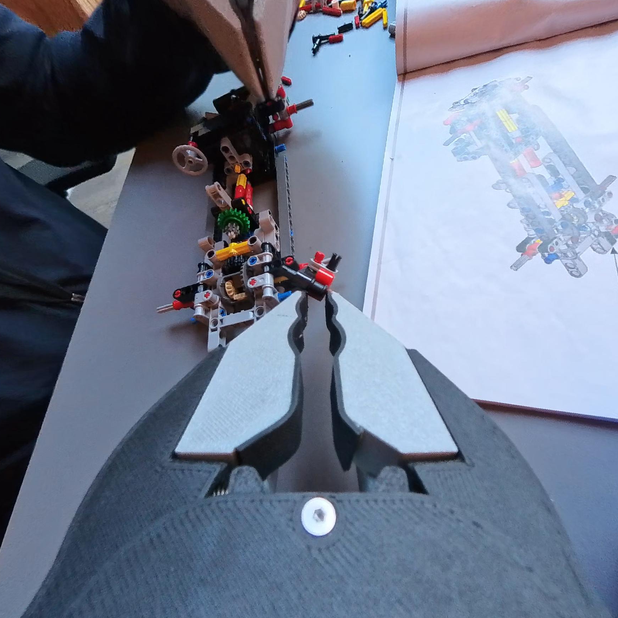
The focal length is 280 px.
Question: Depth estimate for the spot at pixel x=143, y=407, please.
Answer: roughly 0.194 m

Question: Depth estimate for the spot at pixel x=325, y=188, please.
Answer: roughly 0.223 m

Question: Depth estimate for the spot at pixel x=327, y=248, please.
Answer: roughly 0.198 m

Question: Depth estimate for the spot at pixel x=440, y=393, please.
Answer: roughly 0.077 m

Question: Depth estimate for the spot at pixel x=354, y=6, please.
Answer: roughly 0.319 m

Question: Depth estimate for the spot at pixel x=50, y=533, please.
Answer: roughly 0.178 m

